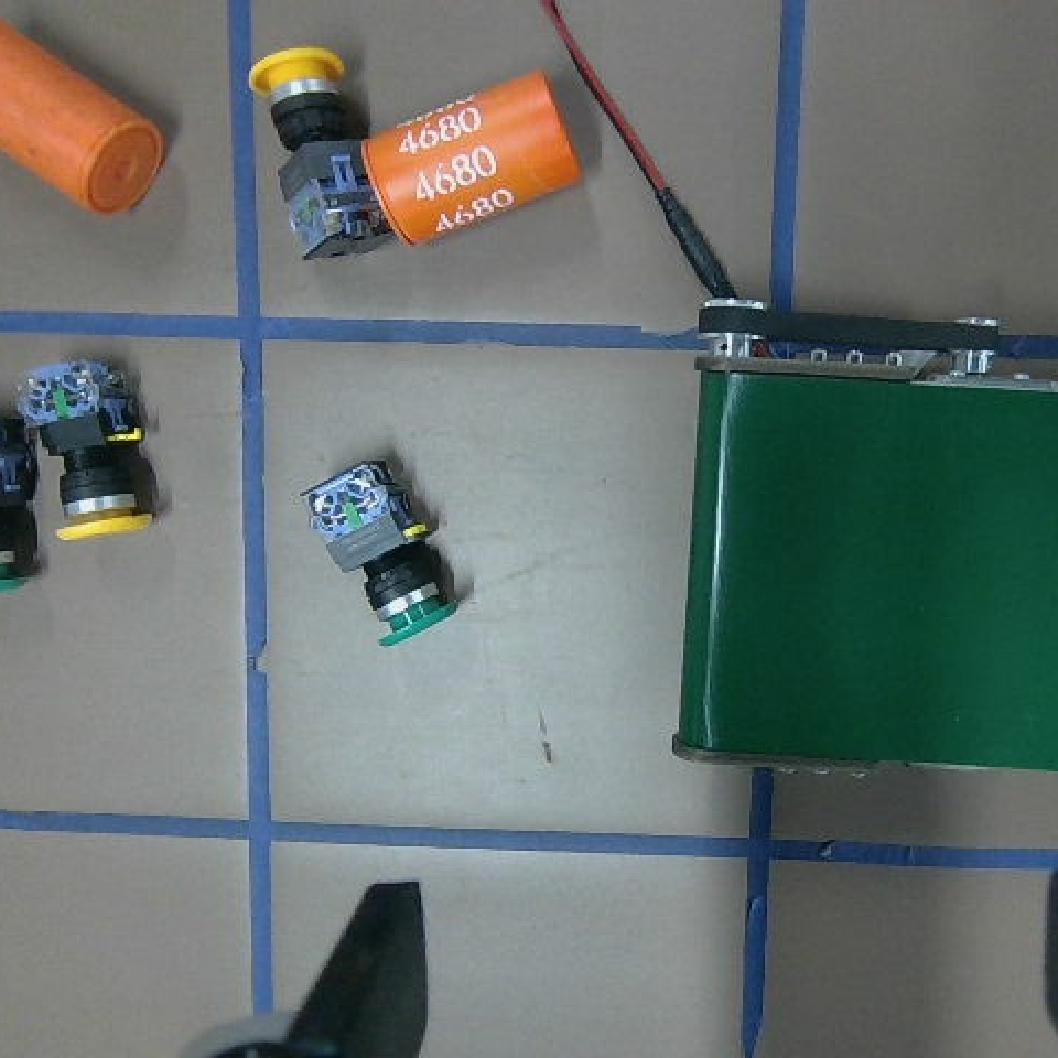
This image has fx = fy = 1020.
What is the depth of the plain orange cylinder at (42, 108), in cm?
42.2
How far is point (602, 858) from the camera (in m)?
0.491
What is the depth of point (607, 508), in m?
0.470
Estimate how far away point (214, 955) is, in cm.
50.3
